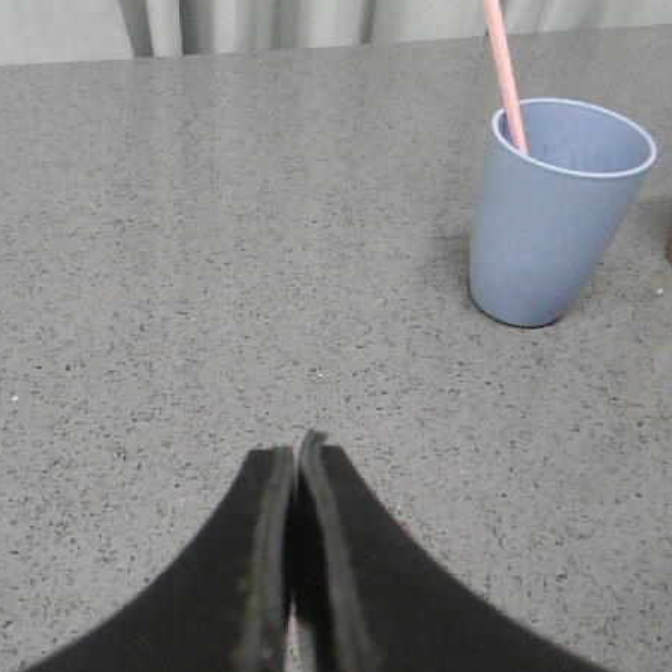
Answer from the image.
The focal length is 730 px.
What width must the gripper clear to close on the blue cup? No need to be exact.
A gripper closing on the blue cup needs an opening of about 7cm.
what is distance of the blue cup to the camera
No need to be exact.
The blue cup is at a depth of 34cm.
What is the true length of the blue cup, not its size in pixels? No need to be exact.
The longest measurement of the blue cup is around 12cm.
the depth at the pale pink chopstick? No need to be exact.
The pale pink chopstick has a depth from the camera of 37cm.
